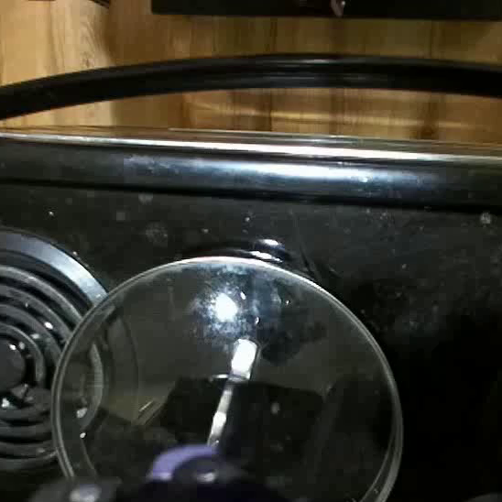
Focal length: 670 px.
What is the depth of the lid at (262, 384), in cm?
44.3
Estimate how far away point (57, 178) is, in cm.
42.4
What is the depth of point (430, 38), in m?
1.19
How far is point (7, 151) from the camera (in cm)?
42.1
